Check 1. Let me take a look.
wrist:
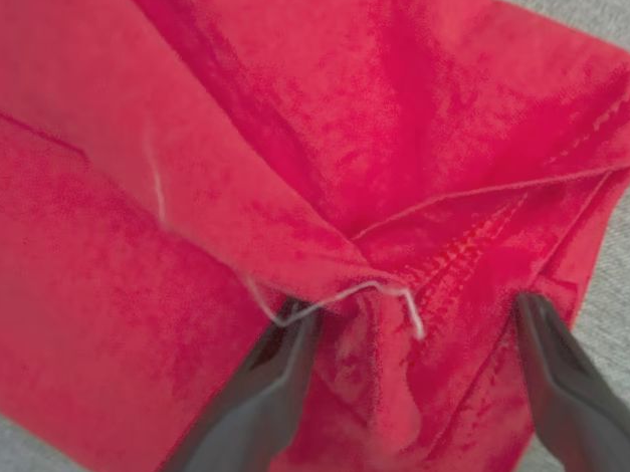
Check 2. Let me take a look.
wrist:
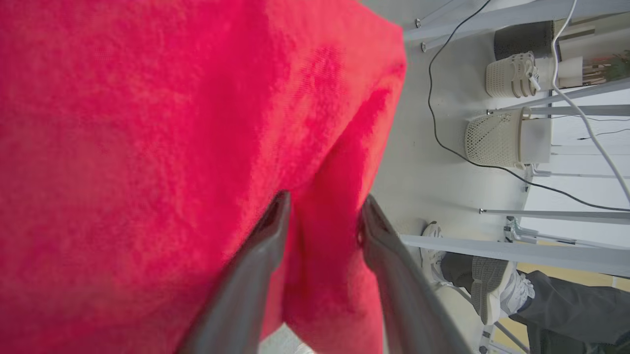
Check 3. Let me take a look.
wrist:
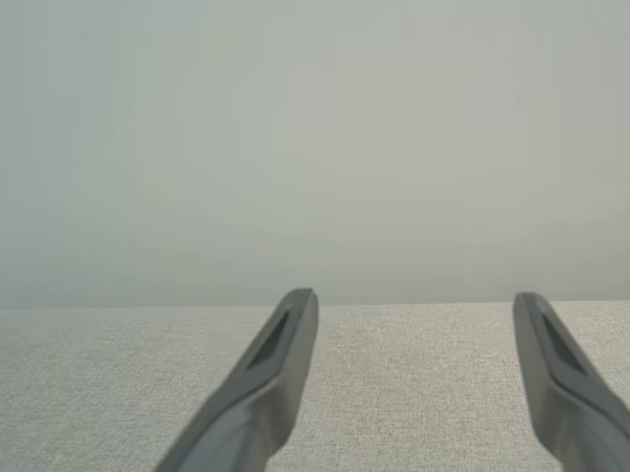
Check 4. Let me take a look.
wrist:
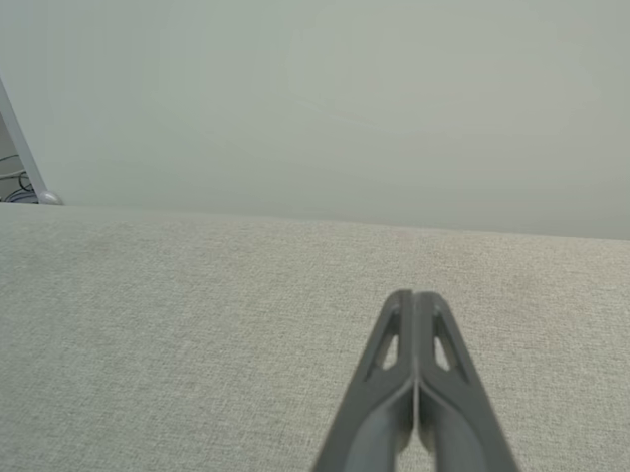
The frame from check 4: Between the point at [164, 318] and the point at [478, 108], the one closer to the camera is the point at [164, 318].
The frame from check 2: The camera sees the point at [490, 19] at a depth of 20.4 inches.
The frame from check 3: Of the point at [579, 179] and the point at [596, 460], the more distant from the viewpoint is the point at [579, 179].
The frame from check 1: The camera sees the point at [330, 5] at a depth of 4.2 inches.
